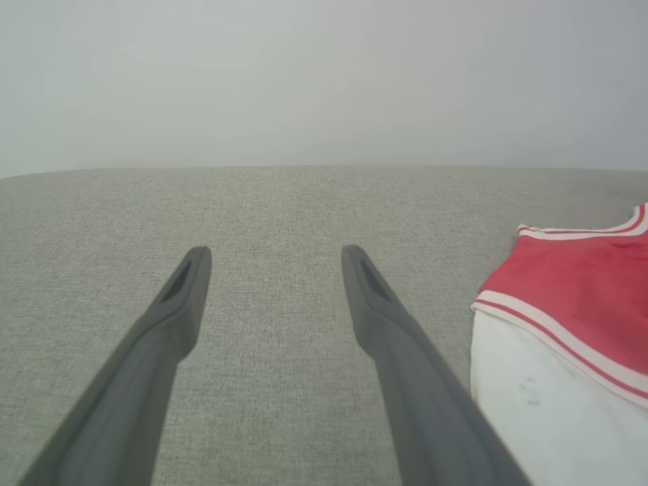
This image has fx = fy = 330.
Q1. Determine whether the pale wall located at <290, 81> or the point at <520, 342> is closer to the camera.
A1. The point at <520, 342>, it seems.

Q2. Can you tell if the point at <237, 226> is more than 19 centimeters away from the camera?
A2. yes

Q3. How big is the depth gap between the point at <381, 85> and the point at <211, 345>?
A3. 33.7 centimeters, approximately.

Q4. What is the distance between the camera and the point at <450, 300>?
A4. Roughly 21.6 centimeters from the viewpoint.

